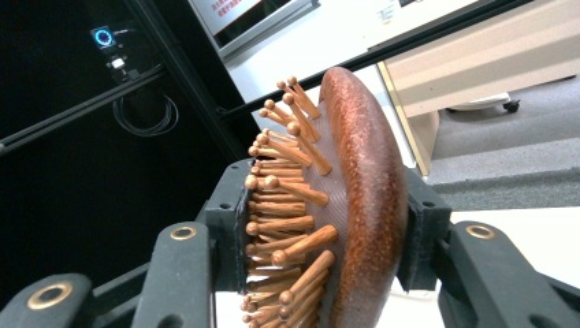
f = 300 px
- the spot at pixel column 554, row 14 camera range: 91 cm
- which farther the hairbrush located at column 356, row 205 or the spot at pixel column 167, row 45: the spot at pixel column 167, row 45
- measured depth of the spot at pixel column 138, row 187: 128 cm
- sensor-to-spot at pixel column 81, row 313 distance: 6 cm
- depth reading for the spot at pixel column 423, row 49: 113 cm
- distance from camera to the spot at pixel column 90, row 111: 111 cm
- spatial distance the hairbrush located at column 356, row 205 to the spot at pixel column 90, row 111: 130 cm
